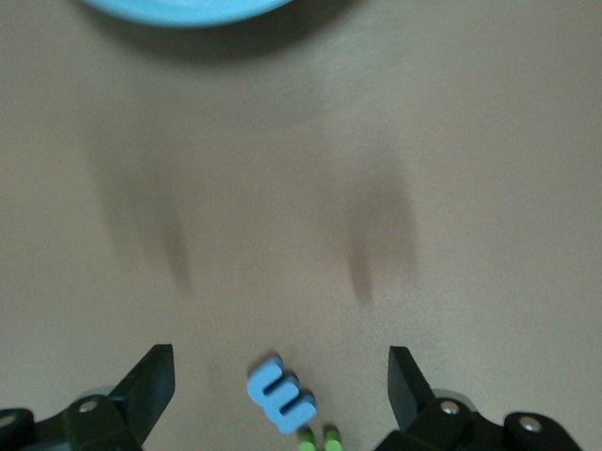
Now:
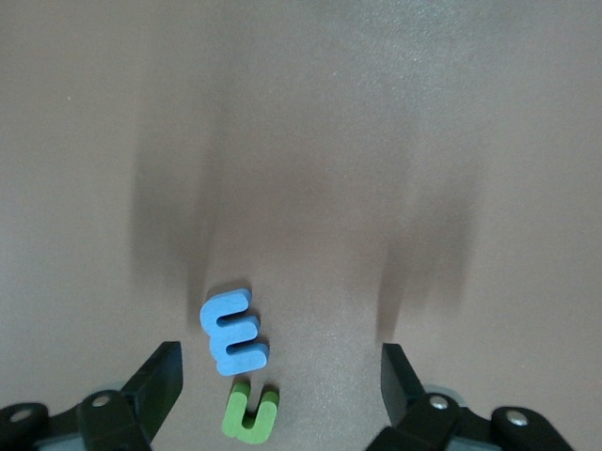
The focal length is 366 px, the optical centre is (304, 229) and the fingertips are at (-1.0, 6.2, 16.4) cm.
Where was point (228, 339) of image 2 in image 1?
[277, 403]
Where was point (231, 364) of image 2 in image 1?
[289, 422]
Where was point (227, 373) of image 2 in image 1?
[288, 430]
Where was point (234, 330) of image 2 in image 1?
[279, 394]
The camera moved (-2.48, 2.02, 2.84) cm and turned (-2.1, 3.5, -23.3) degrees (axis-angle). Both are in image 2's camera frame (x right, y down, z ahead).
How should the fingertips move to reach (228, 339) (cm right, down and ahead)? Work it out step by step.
In image 1: (277, 403)
Lens distortion: small
Corrected for the turn = (277, 403) rotated by (2.1, -3.5, 23.3) degrees = (192, 360)
Parallax in x = 192 - 228 = -36 px
Pixels from centre = 192 - 304 = -112 px
Depth = (focal length * move right - pixels from centre * move ahead) / parallax = (366 * (-2.48) - (-112) * 2.84) / (-36) = (-907.68 - (-318.08)) / (-36) = -589.6 / (-36) = 16.4 cm
Right of the camera = (x - centre x) * depth / focal length = (228 - 304) * 16.4 / 366 = -3.4 cm
Down from the camera = (y - centre y) * depth / focal length = (339 - 229) * 16.4 / 366 = 4.9 cm
From the fingertips = (right, down, depth) - fingertips = (-3.4, 4.9, 16.4) - (-1.0, 6.2, 16.4) = (-2.4, -1.3, 0.0) cm
Between the fingers? maybe
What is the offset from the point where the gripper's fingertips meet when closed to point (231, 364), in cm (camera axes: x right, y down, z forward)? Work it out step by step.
In image 1: (289, 422)
Lens distortion: small
Corrected for the turn = (289, 422) rotated by (2.1, -3.5, 23.3) degrees = (195, 382)
Parallax in x = 195 - 231 = -36 px
Pixels from centre = 195 - 304 = -109 px
Depth = (focal length * move right - pixels from centre * move ahead) / parallax = (366 * (-2.48) - (-109) * 2.84) / (-36) = (-907.68 - (-309.56)) / (-36) = -598.12 / (-36) = 16.6 cm
Right of the camera = (x - centre x) * depth / focal length = (231 - 304) * 16.6 / 366 = -3.3 cm
Down from the camera = (y - centre y) * depth / focal length = (364 - 229) * 16.6 / 366 = 6.1 cm
From the fingertips = (right, down, depth) - fingertips = (-3.3, 6.1, 16.6) - (-1.0, 6.2, 16.4) = (-2.3, -0.1, 0.2) cm
Between the fingers? maybe
